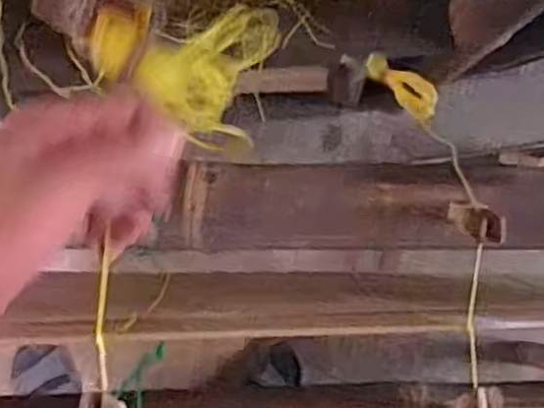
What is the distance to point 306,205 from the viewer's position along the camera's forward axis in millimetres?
425

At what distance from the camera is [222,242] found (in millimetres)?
425

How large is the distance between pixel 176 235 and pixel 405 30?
48.3cm

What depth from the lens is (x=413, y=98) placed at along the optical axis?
52.4 cm

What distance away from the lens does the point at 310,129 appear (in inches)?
46.59

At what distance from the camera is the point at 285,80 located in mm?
954

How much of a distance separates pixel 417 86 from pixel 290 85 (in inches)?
17.94

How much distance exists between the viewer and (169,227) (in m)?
0.411

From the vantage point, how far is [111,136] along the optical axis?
26.1 cm

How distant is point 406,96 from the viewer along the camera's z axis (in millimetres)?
528

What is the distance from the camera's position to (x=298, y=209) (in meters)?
0.426

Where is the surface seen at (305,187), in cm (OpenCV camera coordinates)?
(2.1, -1.0, 42.3)

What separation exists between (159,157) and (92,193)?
30 mm

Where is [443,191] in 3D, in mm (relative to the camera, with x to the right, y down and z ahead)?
(101, -8, 409)

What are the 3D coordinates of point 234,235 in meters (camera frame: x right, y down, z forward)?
(-0.022, 0.019, 0.426)
